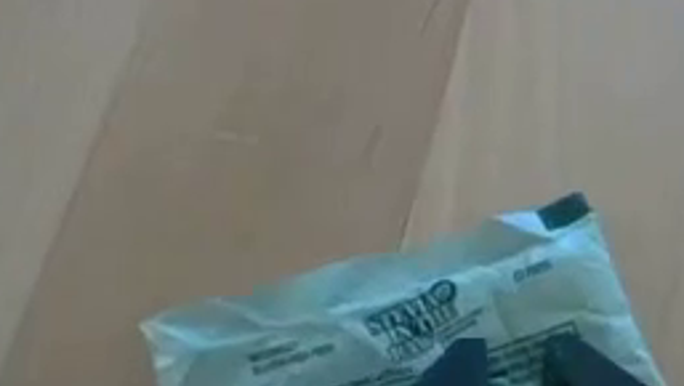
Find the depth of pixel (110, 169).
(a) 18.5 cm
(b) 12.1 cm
(b) 12.1 cm
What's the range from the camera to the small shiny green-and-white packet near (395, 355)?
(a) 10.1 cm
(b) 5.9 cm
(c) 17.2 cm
(a) 10.1 cm
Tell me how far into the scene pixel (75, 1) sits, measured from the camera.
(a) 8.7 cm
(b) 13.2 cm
(b) 13.2 cm
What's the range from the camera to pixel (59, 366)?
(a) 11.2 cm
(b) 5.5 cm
(a) 11.2 cm
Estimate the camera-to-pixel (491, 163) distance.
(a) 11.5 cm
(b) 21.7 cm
(a) 11.5 cm
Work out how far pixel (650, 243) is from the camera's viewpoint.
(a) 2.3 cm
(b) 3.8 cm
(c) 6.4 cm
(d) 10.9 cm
(d) 10.9 cm
